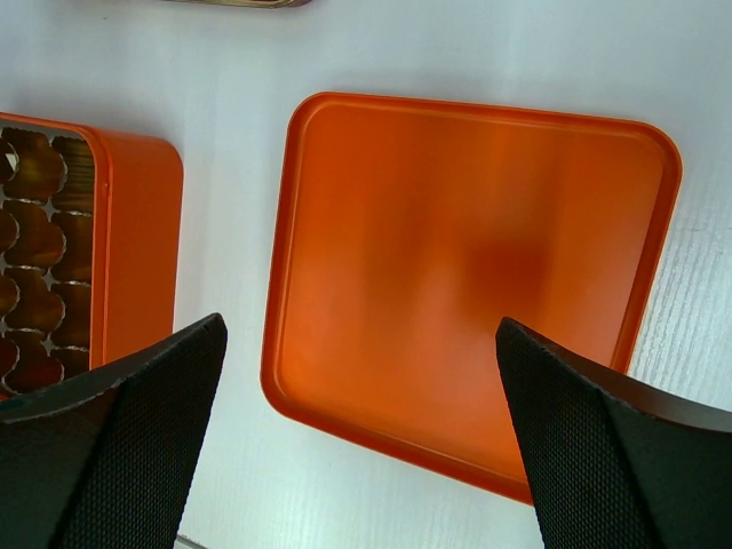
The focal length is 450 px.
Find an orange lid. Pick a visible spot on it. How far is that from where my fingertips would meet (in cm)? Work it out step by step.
Where the fingertips would meet: at (359, 328), depth ≈ 14.9 cm
Orange lid: at (436, 220), depth ≈ 22.7 cm
Ahead = object depth − fingertip depth = 22.7 − 14.9 = 7.8 cm
Right of the fingertips ≈ 3.7 cm
Down from the fingertips ≈ -4.5 cm
Straight-line distance = √(ahead² + right² + down²) = √(7.8² + 3.7² + (-4.5)²) = 9.7 cm
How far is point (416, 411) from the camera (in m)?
0.25
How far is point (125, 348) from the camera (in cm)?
26.8
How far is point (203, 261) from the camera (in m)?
0.29
